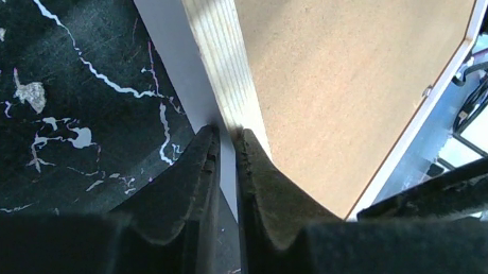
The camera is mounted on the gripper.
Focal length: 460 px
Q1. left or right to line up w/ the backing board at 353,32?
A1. Should be right.

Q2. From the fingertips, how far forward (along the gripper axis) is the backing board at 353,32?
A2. About 74 millimetres along the axis.

